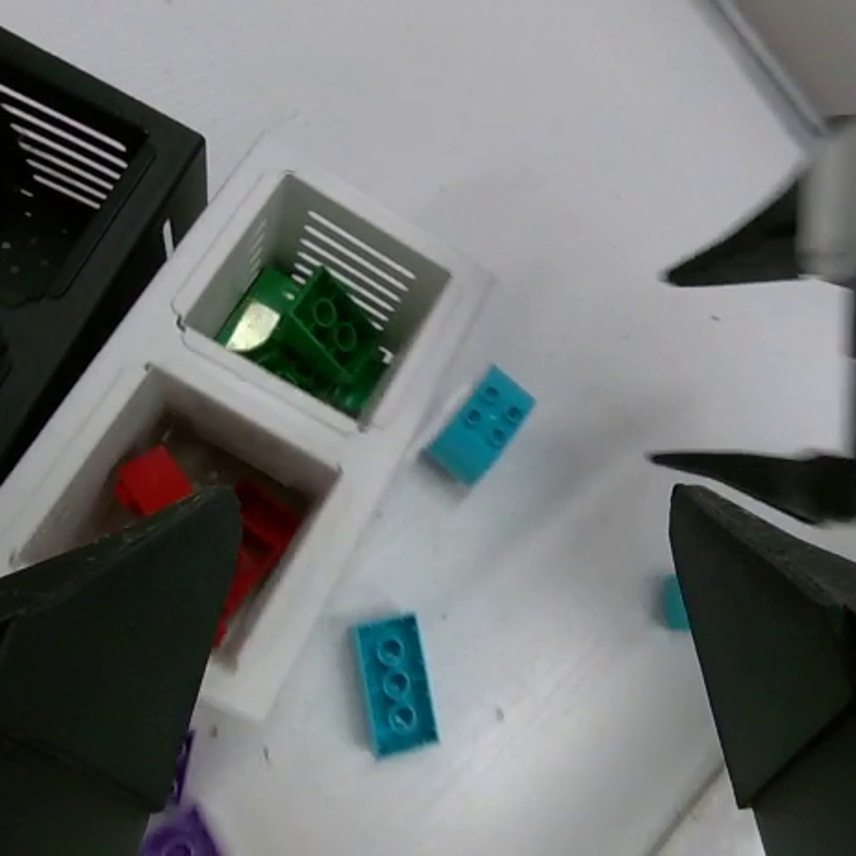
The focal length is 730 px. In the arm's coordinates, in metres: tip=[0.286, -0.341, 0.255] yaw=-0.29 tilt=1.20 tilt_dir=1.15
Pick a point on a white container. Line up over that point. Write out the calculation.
White container: at (364, 453)
Where the gripper would land: (356, 557)
Offset right in the picture ≈ 0.001 m
Offset up in the picture ≈ 0.037 m
Picture right, in the arm's axes = (cos(yaw), sin(yaw)) = (cos(-0.29), sin(-0.29)) = (0.958, -0.286)
Picture up, in the arm's axes = (-sin(yaw), cos(yaw)) = (0.286, 0.958)
Move = offset right * picture right + offset up * picture up = 0.001 * (0.958, -0.286) + 0.037 * (0.286, 0.958) = (0.012, 0.035) m
Goal = tip + move = (0.286, -0.341) + (0.012, 0.035) = (0.298, -0.306) m
Distance to move = sqrt(0.012^2 + 0.035^2) = 0.037 m
Already lined up (within 0.02 m)? 0.037 >= 0.02, so no
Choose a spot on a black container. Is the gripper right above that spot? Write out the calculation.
Black container: at (10, 169)
Where the gripper would land: (356, 557)
Offset right in the picture ≈ -0.152 m
Offset up in the picture ≈ 0.173 m
Picture right, in the arm's axes = (cos(yaw), sin(yaw)) = (cos(-0.29), sin(-0.29)) = (0.958, -0.286)
Picture up, in the arm's axes = (-sin(yaw), cos(yaw)) = (0.286, 0.958)
Move = offset right * picture right + offset up * picture up = -0.152 * (0.958, -0.286) + 0.173 * (0.286, 0.958) = (-0.096, 0.209) m
Goal = tip + move = (0.286, -0.341) + (-0.096, 0.209) = (0.190, -0.132) m
Distance to move = sqrt((-0.096)^2 + 0.209^2) = 0.230 m
Lined up (within 0.02 m)? 0.230 >= 0.02, so no
